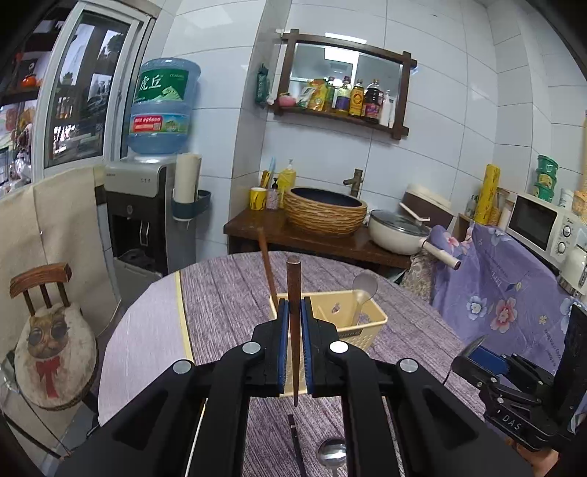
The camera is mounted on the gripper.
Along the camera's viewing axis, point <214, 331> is 384mm out.
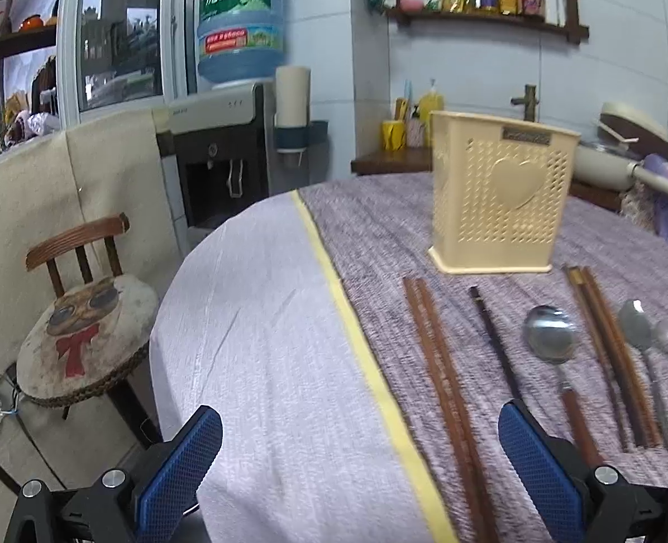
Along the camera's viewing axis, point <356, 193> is 600mm out.
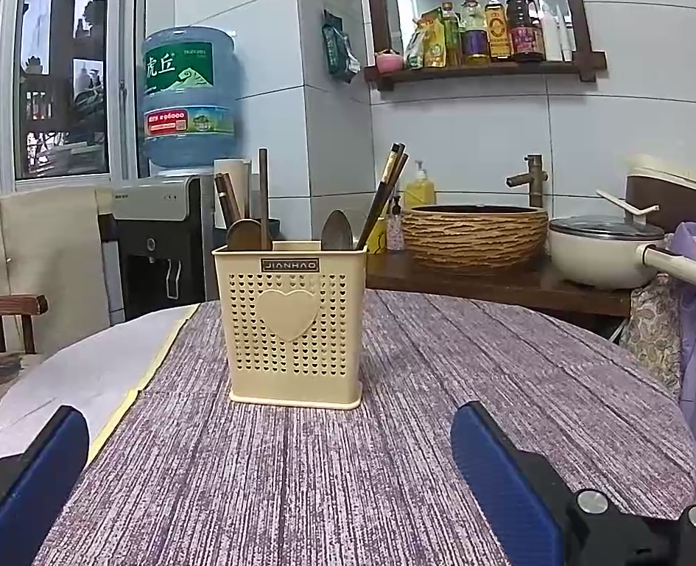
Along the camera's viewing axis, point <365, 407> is 432mm out.
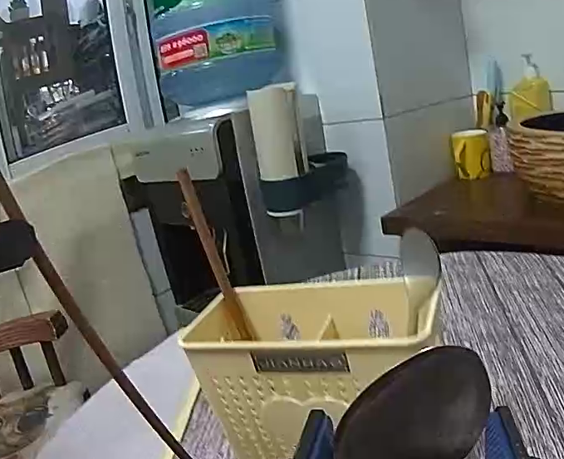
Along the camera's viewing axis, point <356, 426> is 118mm out.
